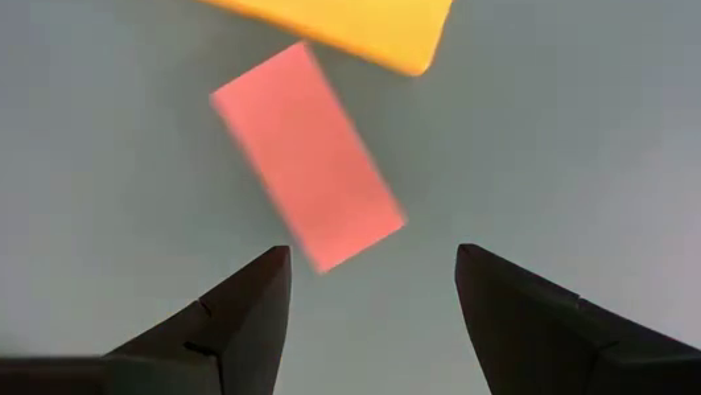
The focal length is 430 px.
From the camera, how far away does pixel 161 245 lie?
5.42 inches

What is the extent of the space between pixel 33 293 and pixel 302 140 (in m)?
0.10

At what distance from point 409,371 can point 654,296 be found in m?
0.10

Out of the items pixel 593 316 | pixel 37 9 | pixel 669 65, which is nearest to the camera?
pixel 593 316

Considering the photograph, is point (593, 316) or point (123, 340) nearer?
point (593, 316)

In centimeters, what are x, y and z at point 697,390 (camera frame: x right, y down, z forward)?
(3.7, 2.0, 4.5)

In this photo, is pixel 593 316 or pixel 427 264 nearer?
pixel 593 316

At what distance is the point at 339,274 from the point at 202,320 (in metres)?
0.08

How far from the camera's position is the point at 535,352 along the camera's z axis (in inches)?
2.92

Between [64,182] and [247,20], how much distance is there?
0.08 meters

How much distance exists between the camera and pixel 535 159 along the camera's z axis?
147 mm

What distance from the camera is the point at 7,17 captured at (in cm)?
12.2

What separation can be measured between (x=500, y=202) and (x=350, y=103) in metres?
0.06

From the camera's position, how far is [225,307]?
0.235 ft

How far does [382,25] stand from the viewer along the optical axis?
120mm

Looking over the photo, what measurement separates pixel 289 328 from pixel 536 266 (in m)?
0.09

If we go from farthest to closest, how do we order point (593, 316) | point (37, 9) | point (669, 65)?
point (669, 65) → point (37, 9) → point (593, 316)

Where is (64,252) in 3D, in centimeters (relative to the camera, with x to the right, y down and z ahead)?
(-9.2, 1.8, 13.5)

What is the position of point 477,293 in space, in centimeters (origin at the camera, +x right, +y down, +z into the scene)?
(2.8, 2.2, 9.6)

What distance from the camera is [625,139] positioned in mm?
149

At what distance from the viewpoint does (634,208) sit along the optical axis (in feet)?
0.51

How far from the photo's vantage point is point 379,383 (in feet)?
0.51

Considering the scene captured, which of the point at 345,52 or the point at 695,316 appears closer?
the point at 345,52
